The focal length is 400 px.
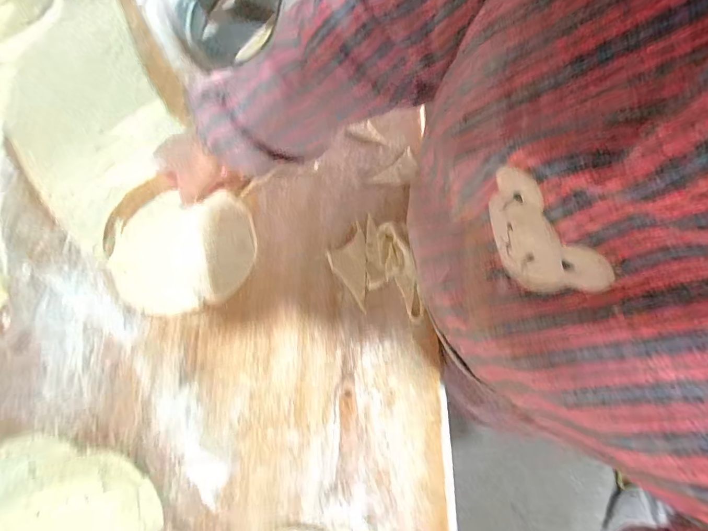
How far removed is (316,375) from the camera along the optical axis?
0.420 m

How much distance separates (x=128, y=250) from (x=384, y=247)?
29.4 cm

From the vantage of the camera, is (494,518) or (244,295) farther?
(494,518)

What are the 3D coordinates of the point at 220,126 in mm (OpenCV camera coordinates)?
(-119, -124, 355)

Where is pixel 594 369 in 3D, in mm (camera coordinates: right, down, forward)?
(113, 49, 187)

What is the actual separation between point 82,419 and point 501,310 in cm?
41.7

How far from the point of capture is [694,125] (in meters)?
0.109

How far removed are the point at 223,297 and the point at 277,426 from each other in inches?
5.85

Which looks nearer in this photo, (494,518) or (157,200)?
(157,200)

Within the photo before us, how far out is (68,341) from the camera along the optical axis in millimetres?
426

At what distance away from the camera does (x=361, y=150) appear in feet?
1.645

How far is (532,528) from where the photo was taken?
1.146 m

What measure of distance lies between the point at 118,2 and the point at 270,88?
44.4 cm

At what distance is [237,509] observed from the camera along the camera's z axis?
37.6 centimetres

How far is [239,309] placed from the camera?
436mm

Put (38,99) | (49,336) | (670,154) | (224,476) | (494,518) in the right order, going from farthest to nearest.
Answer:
(494,518) > (38,99) > (49,336) > (224,476) > (670,154)

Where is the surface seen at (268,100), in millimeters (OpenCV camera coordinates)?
(-73, -140, 338)

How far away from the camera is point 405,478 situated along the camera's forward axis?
38.0cm

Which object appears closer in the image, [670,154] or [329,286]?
[670,154]

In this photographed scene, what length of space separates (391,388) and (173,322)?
0.245 metres

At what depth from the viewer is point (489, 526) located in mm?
1141

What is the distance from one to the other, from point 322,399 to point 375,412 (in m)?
0.057

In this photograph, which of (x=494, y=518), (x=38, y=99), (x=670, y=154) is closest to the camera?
(x=670, y=154)
